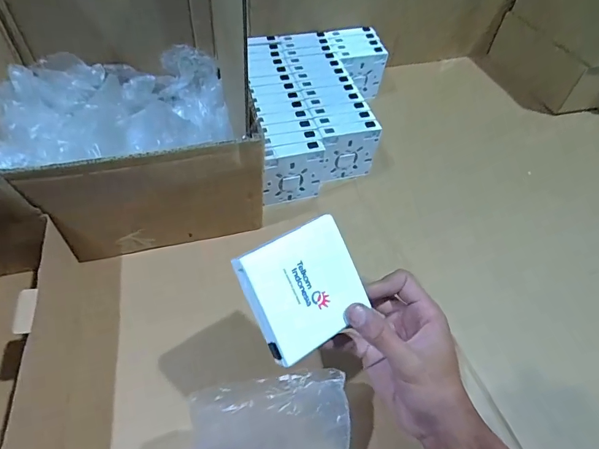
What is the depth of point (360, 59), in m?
0.639
